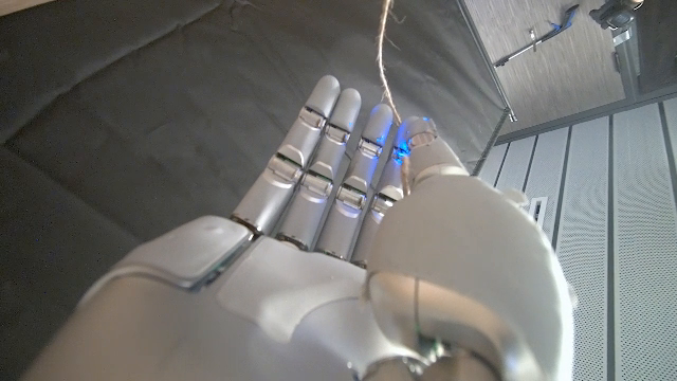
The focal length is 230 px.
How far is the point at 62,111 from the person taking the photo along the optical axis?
12.63 inches

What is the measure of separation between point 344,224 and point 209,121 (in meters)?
0.409

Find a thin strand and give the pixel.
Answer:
[381,49]

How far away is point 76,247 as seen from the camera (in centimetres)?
32.4

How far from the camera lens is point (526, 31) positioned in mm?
1609

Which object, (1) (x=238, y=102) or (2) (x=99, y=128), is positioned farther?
(1) (x=238, y=102)

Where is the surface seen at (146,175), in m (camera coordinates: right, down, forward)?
(-0.306, -0.034, 0.367)

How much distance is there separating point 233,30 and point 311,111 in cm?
45.3

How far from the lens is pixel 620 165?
4.359ft

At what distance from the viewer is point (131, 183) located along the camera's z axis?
35.7 cm

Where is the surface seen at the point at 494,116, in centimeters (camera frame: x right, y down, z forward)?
(63.7, -31.6, 98.6)

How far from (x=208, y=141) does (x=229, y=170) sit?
0.056m

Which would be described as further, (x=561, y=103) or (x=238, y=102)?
(x=561, y=103)

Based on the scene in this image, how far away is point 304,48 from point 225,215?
375 mm

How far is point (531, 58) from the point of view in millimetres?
1688

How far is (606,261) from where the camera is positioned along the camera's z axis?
105.6cm

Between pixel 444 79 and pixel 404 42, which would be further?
pixel 444 79

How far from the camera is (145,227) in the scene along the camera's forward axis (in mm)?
364
